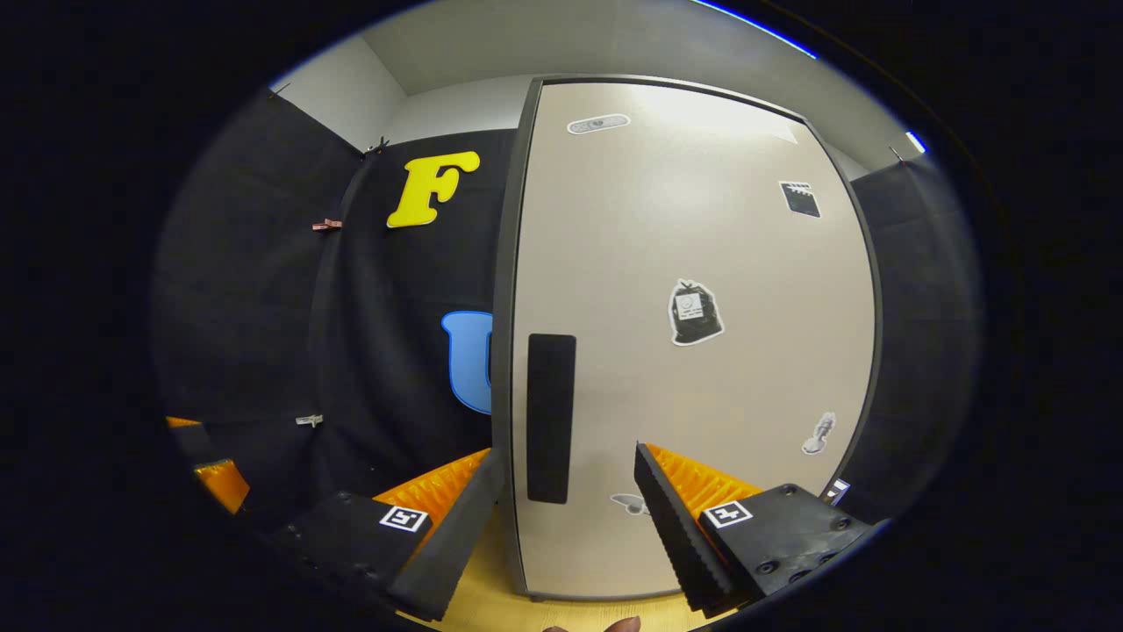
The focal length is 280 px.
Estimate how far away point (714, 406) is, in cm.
17.2
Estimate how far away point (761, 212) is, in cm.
17.0
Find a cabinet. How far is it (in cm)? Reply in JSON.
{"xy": [684, 263], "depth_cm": 18.1}
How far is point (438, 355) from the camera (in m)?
0.64
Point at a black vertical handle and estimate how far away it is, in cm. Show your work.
Pixel: (551, 417)
Edge pixels: (526, 418), (572, 419)
Size in pixels = √((572 - 526)² + (419 - 418)²) = 46 px
Real size ≈ 3.3 cm
Distance from the camera = focal length · real size / size in pixels = 280 · 3.3 / 46 = 20.1 cm
